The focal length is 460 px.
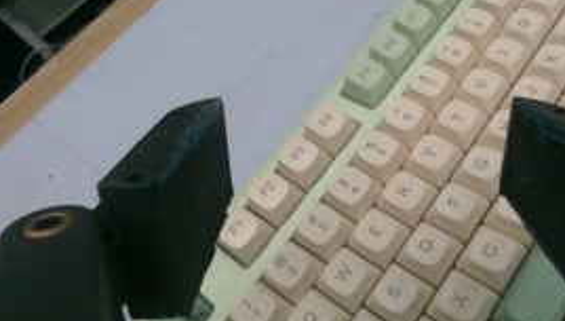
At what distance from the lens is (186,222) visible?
0.087m

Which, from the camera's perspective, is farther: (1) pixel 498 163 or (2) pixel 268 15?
(2) pixel 268 15

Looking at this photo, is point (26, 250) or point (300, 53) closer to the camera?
point (26, 250)

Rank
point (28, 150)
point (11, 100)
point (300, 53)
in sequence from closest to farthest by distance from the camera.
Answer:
point (300, 53), point (28, 150), point (11, 100)

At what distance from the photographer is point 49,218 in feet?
0.266

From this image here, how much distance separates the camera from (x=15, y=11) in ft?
4.770

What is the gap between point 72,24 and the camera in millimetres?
1569

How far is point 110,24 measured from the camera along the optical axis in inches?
17.15

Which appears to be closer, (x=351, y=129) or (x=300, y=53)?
(x=351, y=129)

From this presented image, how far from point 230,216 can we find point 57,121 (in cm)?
22.3

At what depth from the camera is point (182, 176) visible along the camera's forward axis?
8.5cm

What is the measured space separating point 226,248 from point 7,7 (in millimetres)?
1543

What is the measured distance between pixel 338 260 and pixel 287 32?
7.27 inches

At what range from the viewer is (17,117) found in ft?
1.341

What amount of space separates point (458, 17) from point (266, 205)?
124mm

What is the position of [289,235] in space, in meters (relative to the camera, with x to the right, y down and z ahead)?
(0.003, 0.029, 0.179)

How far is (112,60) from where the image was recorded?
1.217 feet

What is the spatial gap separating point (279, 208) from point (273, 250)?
0.016 m

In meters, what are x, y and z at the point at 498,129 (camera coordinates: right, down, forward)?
(0.082, -0.012, 0.164)

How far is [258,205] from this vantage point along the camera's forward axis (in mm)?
183

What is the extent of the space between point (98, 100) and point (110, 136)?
45mm

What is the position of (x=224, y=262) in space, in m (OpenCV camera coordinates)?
(-0.022, 0.040, 0.186)

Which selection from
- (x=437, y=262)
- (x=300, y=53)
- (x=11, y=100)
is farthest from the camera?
(x=11, y=100)
